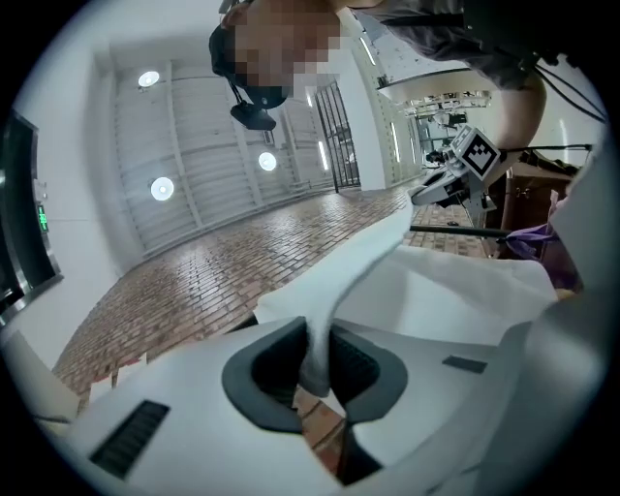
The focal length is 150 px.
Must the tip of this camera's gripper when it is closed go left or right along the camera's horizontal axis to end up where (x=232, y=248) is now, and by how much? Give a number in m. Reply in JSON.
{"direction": "left", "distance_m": 0.758}

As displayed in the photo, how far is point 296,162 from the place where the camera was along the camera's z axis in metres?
5.13

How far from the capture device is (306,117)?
5.08m

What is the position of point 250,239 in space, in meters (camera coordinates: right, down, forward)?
(-0.621, -0.048, 1.505)

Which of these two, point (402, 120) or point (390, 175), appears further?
point (402, 120)

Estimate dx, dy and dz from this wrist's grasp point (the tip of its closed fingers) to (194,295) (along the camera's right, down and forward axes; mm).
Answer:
(-668, 247, 585)

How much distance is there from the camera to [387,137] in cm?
301.9

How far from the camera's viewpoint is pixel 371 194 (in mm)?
2602

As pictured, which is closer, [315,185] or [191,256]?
[191,256]

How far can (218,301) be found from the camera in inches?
24.25

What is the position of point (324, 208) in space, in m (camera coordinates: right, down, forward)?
(0.237, -0.543, 2.189)

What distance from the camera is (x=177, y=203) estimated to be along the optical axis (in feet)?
9.71

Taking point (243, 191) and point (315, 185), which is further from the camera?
point (315, 185)

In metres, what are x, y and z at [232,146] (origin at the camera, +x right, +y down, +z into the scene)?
(-2.298, -2.977, 3.686)

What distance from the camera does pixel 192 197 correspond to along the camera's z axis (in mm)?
3193

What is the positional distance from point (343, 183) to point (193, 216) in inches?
170.20

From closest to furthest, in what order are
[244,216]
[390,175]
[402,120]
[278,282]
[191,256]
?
[278,282]
[191,256]
[390,175]
[244,216]
[402,120]

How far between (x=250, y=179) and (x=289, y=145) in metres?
2.10

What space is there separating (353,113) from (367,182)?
168.8 centimetres

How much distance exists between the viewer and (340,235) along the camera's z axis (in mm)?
1039

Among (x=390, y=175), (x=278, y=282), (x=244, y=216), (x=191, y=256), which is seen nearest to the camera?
(x=278, y=282)

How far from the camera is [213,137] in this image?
3243 millimetres

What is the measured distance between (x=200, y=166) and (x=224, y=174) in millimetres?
734

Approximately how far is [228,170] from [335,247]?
4438 millimetres

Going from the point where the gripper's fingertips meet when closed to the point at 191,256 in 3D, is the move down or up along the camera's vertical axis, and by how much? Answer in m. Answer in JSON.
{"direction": "down", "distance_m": 0.094}

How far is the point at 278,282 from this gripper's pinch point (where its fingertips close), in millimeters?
602

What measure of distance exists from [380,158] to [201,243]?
390.0cm
